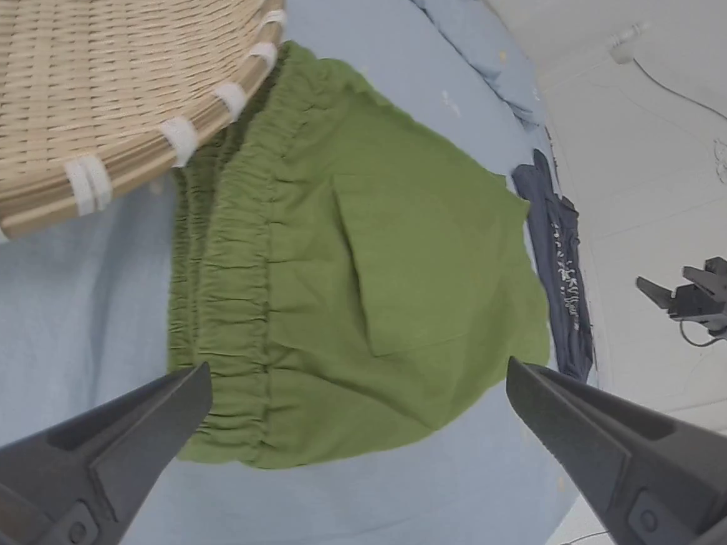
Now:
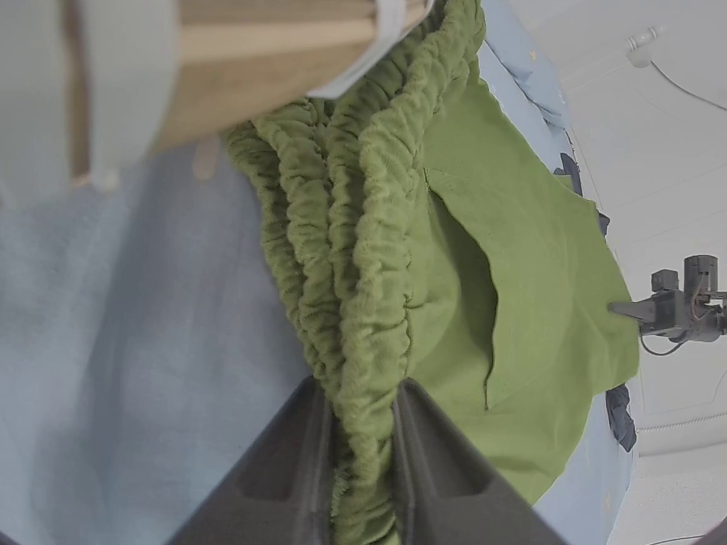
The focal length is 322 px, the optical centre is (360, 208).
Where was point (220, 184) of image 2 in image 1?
[167, 196]
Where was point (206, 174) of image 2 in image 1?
[158, 191]
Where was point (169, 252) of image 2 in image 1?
[136, 236]
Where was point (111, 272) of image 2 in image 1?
[104, 246]
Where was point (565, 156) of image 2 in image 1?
[537, 152]
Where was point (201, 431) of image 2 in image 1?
[149, 336]
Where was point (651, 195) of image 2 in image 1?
[626, 189]
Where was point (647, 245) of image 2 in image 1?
[620, 240]
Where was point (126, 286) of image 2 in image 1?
[112, 254]
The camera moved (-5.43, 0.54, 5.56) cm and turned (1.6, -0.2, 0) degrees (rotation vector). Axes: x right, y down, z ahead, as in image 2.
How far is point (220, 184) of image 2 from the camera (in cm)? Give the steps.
In image 1: (167, 196)
Lens distortion: too large to triangulate
Estimated depth ≈ 9.0 cm
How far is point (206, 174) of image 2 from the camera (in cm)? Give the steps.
In image 1: (158, 191)
Lens distortion: too large to triangulate
Estimated depth ≈ 8.7 cm
